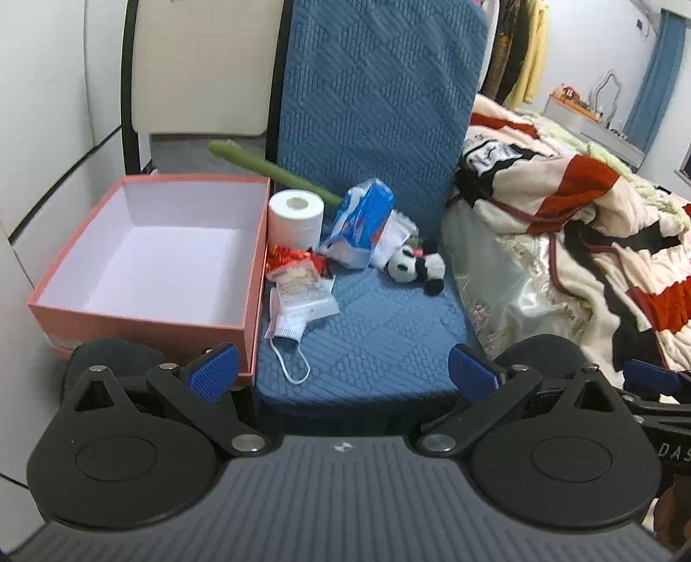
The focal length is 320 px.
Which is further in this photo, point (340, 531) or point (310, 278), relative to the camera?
point (310, 278)

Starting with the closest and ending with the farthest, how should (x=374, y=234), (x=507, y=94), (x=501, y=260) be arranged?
(x=501, y=260) → (x=374, y=234) → (x=507, y=94)

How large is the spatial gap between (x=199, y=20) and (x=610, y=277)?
0.825 m

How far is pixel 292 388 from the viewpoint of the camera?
0.395m

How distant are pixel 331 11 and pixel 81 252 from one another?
567 mm

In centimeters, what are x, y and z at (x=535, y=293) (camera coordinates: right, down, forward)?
(28.3, 3.3, 42.5)

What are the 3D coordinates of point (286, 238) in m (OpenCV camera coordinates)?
(-0.099, -0.055, 0.529)

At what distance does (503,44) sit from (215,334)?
2.061 metres

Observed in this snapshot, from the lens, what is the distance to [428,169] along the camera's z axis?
618 mm

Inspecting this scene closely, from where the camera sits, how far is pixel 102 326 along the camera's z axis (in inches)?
11.52

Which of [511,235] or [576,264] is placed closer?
[576,264]

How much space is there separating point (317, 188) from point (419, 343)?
1.082 feet

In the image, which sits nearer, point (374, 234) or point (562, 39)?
point (374, 234)

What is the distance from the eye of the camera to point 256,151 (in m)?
0.578

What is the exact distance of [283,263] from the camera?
51.9 centimetres

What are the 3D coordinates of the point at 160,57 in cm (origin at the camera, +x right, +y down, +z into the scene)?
(-34.7, -39.8, 42.7)

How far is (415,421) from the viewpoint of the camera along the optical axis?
45.3 cm

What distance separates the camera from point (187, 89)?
47.7 cm

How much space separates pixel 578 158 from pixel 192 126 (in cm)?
71.8

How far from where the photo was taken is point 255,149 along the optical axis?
0.574m

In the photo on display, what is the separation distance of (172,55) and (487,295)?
716mm

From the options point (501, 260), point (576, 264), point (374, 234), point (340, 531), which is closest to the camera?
point (340, 531)

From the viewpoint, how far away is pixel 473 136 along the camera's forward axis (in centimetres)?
61.1
